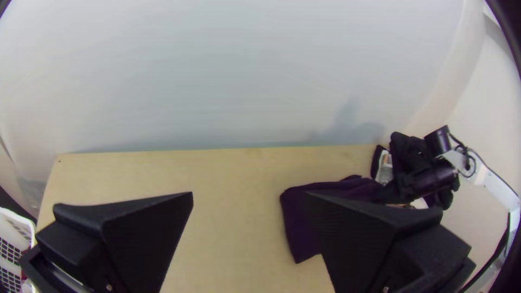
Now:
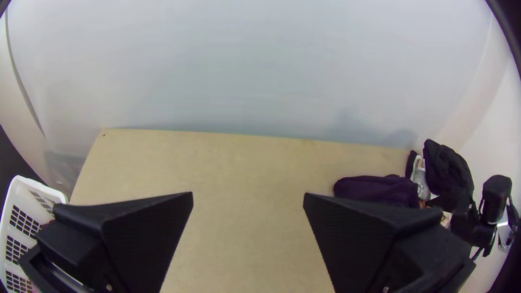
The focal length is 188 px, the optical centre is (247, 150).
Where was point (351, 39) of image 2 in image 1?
[290, 34]
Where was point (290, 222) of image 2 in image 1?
[232, 240]
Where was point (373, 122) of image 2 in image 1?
[330, 120]
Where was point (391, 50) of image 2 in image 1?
[341, 40]
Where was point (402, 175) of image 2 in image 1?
[365, 175]
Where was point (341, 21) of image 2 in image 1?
[275, 16]
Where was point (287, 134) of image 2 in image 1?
[233, 143]
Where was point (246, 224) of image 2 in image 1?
[186, 244]
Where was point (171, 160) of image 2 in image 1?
[116, 182]
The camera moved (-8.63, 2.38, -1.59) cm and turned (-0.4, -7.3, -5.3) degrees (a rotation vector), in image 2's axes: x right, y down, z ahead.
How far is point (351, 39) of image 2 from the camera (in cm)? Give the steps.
In image 1: (290, 34)
Lens distortion: too large to triangulate
Depth ~ 31.7 cm
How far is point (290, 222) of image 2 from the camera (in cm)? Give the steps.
In image 1: (232, 240)
Lens distortion: too large to triangulate
Depth ~ 34.4 cm
